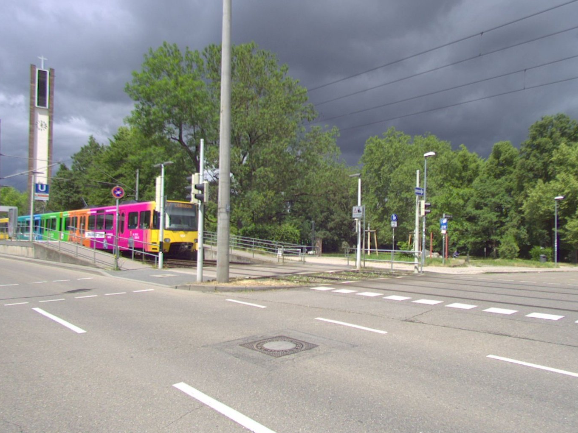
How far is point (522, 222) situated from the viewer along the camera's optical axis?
54064 millimetres

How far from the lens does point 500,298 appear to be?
9.56m

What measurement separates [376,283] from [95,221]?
85.5 feet

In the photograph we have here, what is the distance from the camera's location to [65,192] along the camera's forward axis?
49.0 m

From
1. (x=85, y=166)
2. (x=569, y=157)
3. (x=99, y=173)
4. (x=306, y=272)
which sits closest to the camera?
(x=306, y=272)

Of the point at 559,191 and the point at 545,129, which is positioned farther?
the point at 545,129

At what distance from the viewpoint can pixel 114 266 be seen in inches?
680

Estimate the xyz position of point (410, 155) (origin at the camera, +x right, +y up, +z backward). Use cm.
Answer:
(2101, 1024, -7304)

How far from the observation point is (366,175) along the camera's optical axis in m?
72.1

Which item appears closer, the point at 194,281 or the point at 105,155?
the point at 194,281

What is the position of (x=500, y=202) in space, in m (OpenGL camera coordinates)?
(28.37, 1.82, -56.38)

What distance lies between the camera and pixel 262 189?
34.3 m

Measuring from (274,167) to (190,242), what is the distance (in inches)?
601

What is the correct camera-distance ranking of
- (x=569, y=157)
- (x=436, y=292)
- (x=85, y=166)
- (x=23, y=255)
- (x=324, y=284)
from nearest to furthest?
(x=436, y=292)
(x=324, y=284)
(x=23, y=255)
(x=569, y=157)
(x=85, y=166)

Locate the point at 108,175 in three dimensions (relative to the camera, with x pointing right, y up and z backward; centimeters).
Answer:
(-1814, 396, -4319)

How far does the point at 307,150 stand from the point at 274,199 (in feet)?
25.8

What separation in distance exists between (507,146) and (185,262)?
191 ft

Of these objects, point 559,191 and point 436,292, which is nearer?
point 436,292

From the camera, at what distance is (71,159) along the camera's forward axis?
2070 inches

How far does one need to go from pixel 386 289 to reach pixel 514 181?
2351 inches

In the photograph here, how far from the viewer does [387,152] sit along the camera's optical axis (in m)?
71.4

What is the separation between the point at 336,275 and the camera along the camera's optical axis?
617 inches

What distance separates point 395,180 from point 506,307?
197 ft
